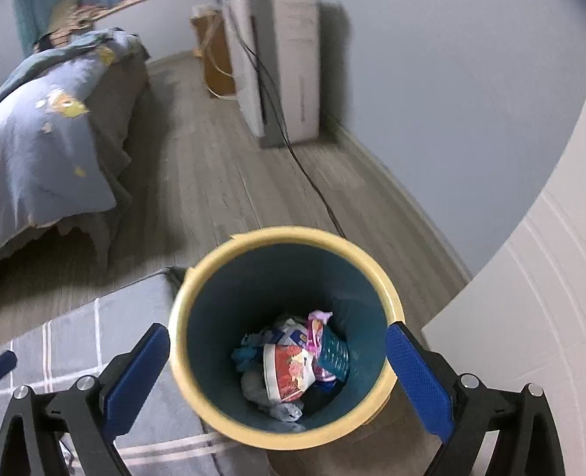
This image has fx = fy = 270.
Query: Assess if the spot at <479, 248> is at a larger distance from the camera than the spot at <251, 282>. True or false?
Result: True
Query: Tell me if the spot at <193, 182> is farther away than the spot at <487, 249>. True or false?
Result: True
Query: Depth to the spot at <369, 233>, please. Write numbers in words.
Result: Twenty-seven inches
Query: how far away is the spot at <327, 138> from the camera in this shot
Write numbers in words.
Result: Thirty-eight inches
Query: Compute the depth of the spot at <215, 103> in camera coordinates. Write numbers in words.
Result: Forty-nine inches
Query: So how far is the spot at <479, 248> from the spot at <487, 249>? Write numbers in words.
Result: One inch
